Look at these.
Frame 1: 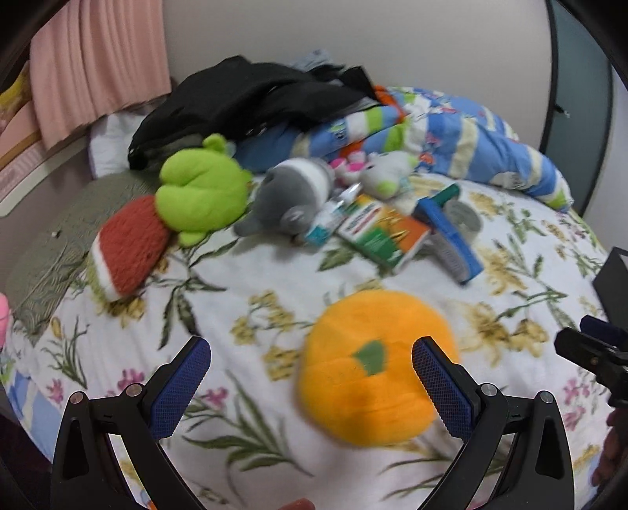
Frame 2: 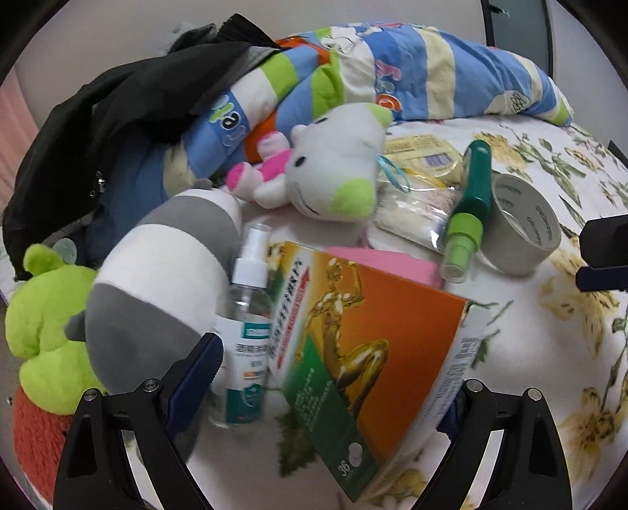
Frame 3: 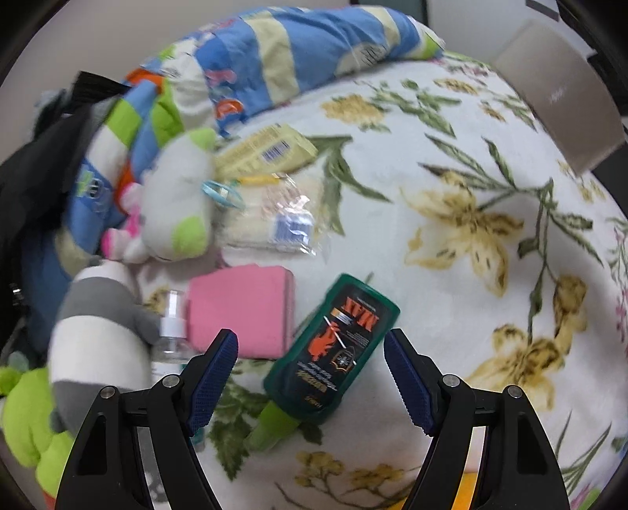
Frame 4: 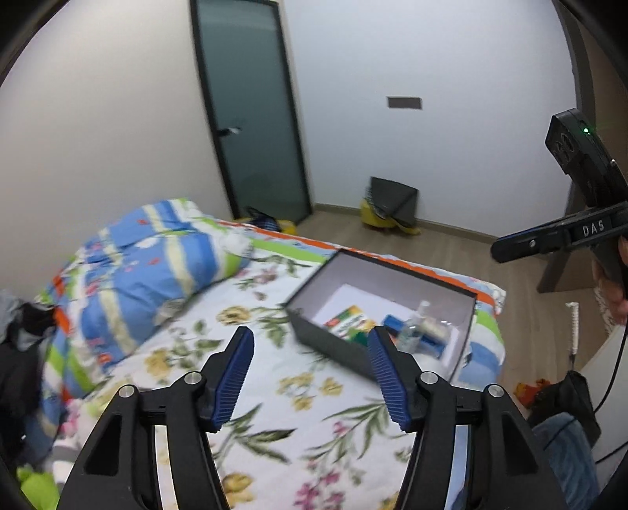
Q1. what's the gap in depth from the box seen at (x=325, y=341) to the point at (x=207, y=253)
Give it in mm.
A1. 231

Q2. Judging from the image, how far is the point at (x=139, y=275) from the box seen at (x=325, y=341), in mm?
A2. 519

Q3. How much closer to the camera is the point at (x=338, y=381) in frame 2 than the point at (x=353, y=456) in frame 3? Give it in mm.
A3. 32

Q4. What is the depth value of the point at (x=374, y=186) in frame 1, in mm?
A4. 415

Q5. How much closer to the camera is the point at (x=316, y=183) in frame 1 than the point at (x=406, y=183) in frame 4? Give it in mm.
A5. 1305

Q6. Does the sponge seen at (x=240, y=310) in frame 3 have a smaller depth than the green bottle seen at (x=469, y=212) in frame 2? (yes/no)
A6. no

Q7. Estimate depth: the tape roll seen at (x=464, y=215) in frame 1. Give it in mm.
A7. 386

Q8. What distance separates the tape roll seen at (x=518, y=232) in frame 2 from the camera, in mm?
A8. 123

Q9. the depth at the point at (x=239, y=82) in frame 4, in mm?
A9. 1185

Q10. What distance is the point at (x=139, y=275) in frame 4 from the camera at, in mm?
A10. 538

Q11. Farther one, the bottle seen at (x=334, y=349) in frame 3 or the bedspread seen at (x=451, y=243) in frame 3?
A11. bedspread

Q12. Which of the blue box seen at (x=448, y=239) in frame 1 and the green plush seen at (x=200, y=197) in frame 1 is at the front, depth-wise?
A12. blue box

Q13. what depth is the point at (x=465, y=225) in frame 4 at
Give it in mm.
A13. 1589

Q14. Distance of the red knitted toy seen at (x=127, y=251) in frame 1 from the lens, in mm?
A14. 281

